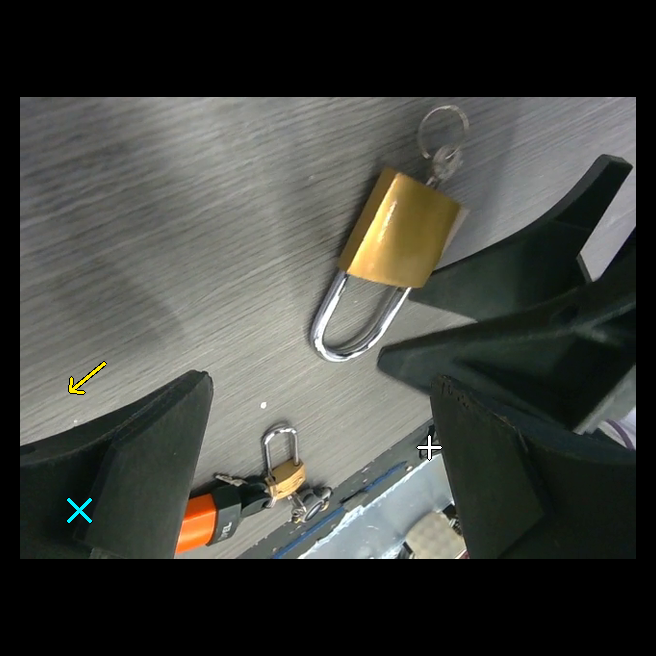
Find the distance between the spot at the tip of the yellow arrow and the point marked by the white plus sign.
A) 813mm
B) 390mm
B
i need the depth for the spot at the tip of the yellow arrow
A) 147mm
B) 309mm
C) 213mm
A
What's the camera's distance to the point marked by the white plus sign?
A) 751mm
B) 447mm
B
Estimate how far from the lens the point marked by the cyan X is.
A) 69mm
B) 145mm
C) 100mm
A
